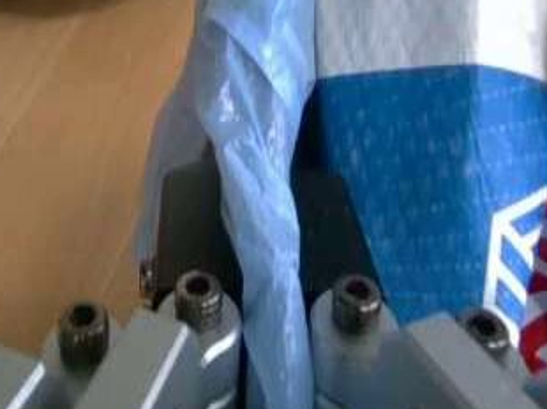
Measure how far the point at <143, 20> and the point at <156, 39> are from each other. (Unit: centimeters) around 2.6 cm
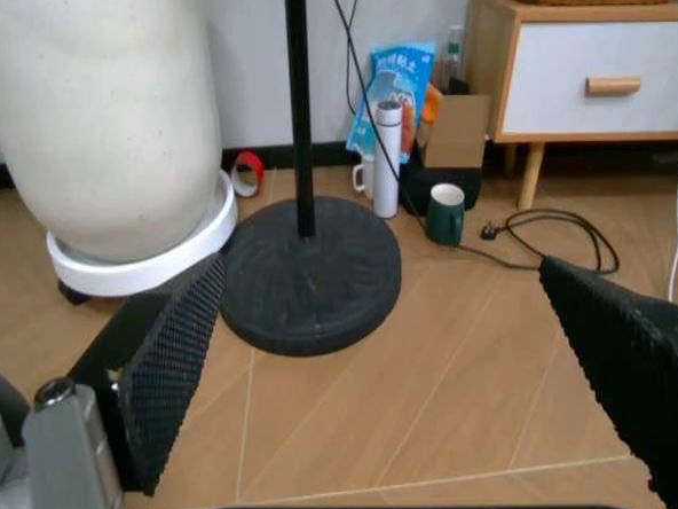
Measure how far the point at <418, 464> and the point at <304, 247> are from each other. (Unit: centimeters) around 42.3 cm
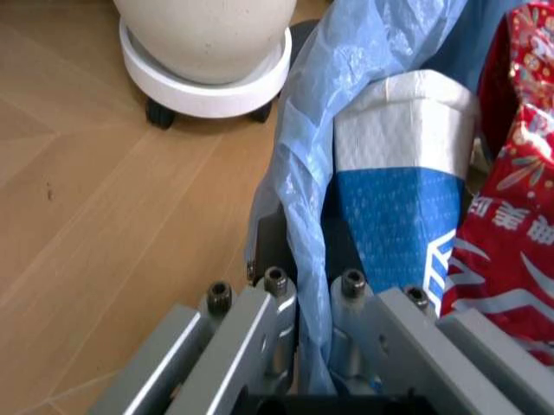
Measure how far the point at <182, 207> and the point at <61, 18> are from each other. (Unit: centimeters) around 61.0 cm
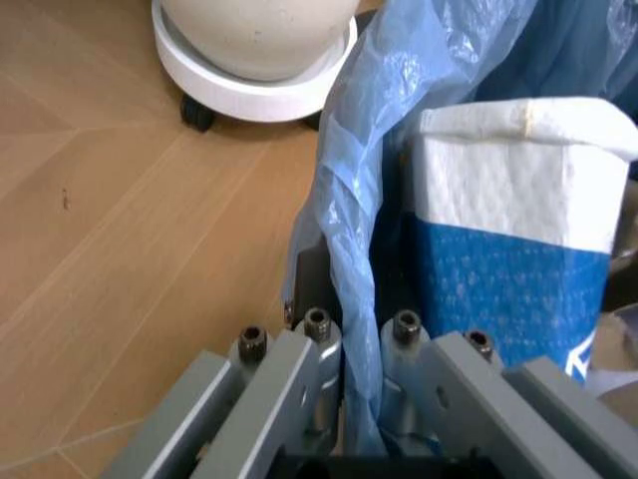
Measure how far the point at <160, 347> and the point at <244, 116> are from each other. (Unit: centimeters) around 31.5 cm
